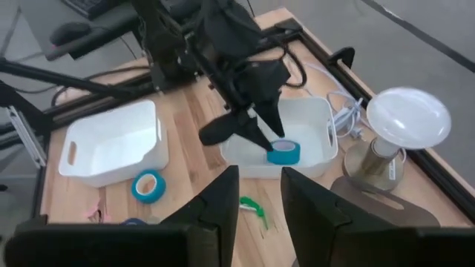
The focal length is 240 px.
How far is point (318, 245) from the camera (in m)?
0.068
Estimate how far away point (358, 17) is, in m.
2.234
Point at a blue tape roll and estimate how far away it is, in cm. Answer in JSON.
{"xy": [149, 178], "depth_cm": 49.3}
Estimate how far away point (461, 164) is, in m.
1.301
